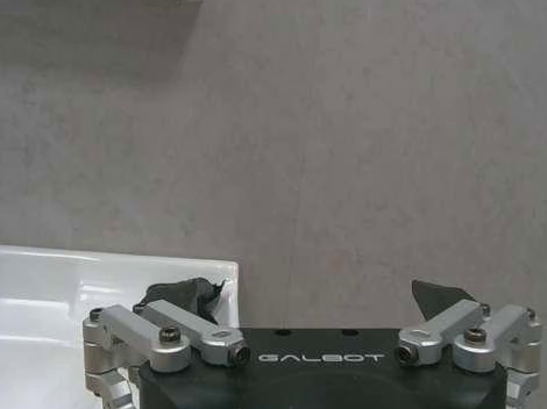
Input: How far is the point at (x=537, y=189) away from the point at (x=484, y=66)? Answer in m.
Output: 0.21 meters
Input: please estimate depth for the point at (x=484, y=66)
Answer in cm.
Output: About 66 centimeters.
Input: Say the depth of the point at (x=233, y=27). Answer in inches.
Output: That's 24 inches.
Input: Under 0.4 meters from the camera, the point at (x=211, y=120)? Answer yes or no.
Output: No
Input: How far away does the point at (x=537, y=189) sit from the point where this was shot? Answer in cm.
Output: Maybe 70 centimeters.
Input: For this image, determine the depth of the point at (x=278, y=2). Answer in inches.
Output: I'd estimate 24 inches.
